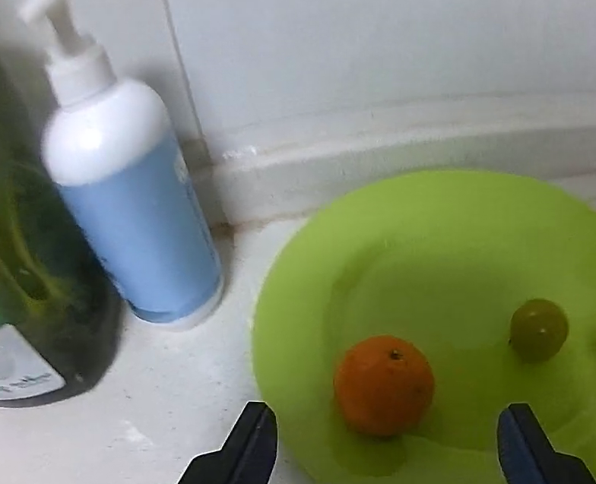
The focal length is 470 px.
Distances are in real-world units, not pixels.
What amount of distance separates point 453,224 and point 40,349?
0.238m

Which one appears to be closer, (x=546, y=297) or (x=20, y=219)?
(x=20, y=219)

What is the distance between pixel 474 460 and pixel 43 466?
0.730 ft

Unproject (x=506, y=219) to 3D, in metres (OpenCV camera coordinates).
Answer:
(0.124, -0.015, 0.259)

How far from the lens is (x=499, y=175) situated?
0.276 m

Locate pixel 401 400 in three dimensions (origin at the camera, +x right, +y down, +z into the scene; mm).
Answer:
(38, 60, 167)

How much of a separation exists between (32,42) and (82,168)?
115mm

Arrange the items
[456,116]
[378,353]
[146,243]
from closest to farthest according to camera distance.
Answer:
[378,353], [146,243], [456,116]

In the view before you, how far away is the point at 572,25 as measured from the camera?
23.5 centimetres

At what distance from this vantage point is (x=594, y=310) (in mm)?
207

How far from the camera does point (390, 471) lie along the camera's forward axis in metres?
0.166

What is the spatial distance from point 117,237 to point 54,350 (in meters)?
0.070

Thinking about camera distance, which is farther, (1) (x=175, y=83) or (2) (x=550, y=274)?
(1) (x=175, y=83)

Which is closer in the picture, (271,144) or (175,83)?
(175,83)

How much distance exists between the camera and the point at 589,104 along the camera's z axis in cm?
27.2

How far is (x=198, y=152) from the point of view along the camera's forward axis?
0.285 m

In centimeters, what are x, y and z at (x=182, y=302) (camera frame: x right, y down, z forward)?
(-6.1, 3.0, 23.8)

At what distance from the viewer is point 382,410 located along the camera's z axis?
0.549 feet

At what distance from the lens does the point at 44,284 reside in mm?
198

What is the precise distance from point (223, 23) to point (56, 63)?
10.1 cm

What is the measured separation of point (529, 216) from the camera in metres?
0.255

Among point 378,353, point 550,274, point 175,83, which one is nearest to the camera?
point 378,353

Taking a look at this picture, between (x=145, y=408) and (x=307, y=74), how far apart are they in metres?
0.202
